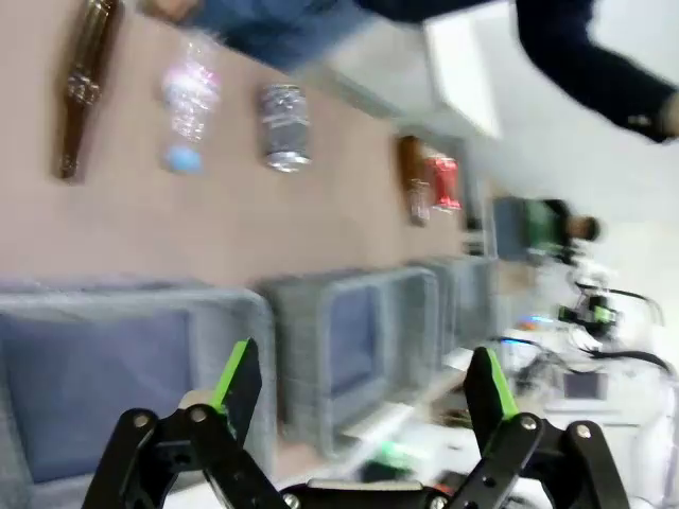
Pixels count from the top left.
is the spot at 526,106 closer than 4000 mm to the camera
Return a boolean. True
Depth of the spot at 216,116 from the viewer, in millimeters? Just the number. 453
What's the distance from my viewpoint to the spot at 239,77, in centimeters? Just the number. 48.3
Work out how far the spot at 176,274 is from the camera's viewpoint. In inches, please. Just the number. 15.8
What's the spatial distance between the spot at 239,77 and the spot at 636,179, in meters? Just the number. 3.192
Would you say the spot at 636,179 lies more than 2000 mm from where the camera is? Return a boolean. True
